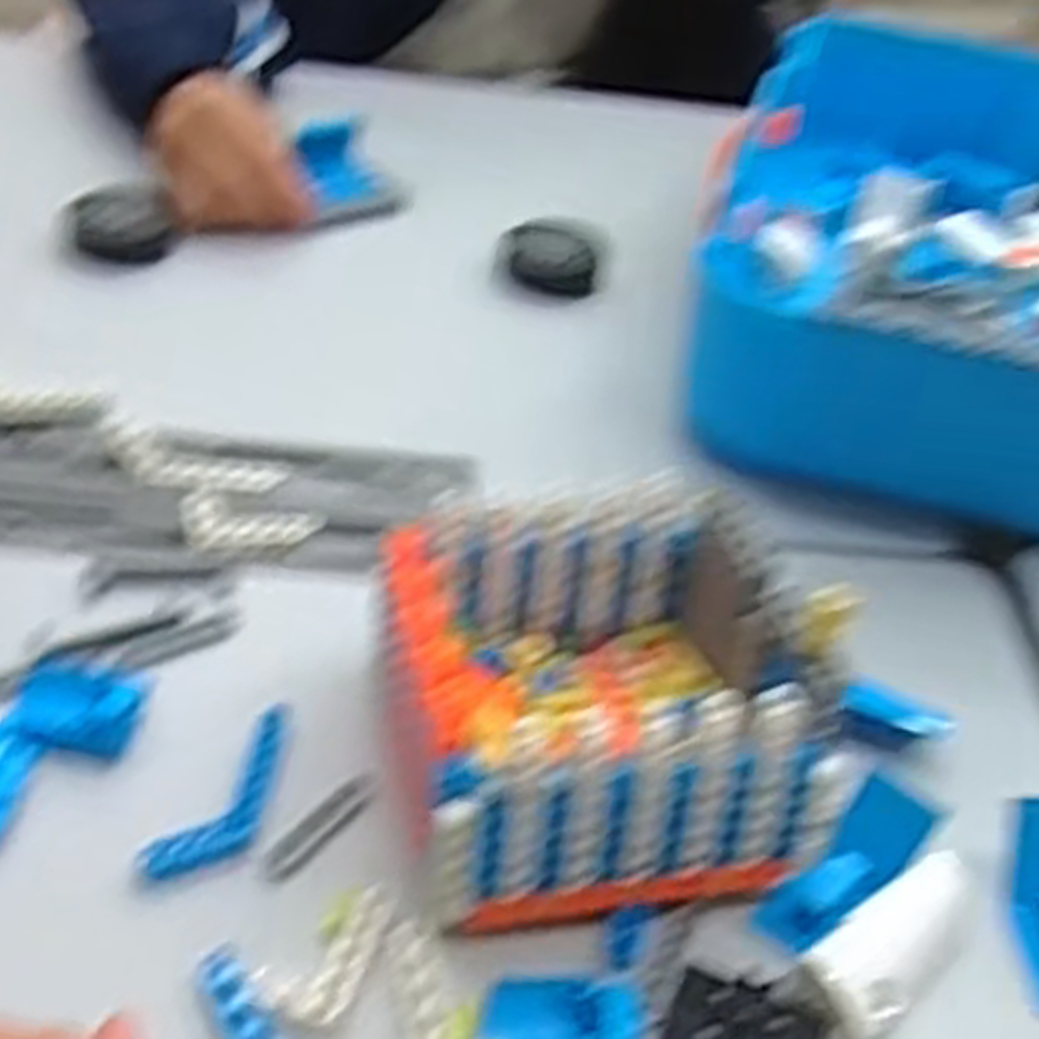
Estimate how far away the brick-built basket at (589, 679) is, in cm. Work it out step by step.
Edges: (381, 682), (846, 682)
Real span ≈ 16.1 cm
Span in pixels = 846 − 381 = 465 px
Focal length ≈ 1450 px
Depth = focal length × real span / span in pixels = 1450 × 16.1 / 465 = 50.2 cm
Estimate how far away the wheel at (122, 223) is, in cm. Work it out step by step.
Edges: (66, 223), (176, 223)
Real span ≈ 6.1 cm
Span in pixels = 176 − 66 = 110 px
Depth = focal length × real span / span in pixels = 1450 × 6.1 / 110 = 80.4 cm
